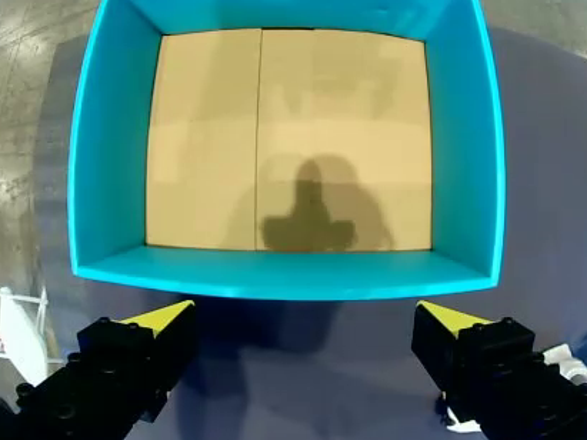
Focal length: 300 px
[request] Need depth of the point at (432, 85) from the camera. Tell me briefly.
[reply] Relative to the camera, the point at (432, 85) sits at a depth of 315mm.
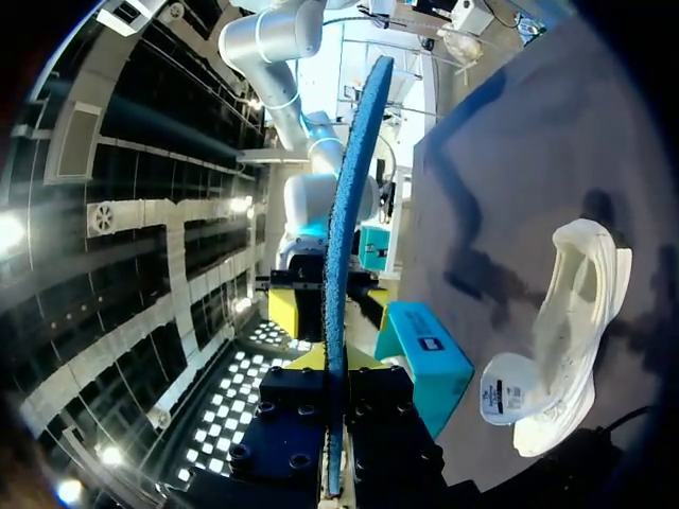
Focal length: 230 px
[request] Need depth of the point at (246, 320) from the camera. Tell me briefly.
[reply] Relative to the camera, the point at (246, 320) sits at a depth of 7407mm.
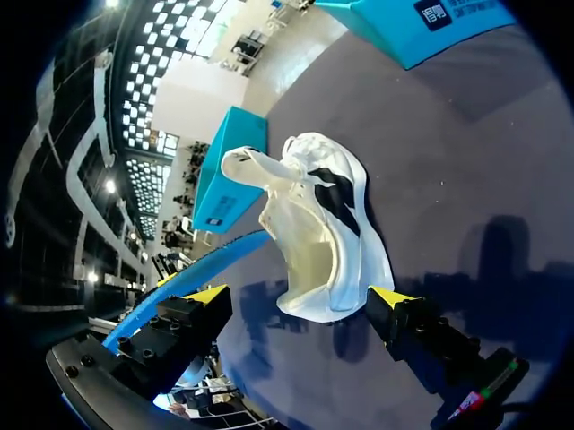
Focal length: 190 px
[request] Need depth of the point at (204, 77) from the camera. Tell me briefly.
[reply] Relative to the camera, the point at (204, 77) sits at a depth of 3792mm.
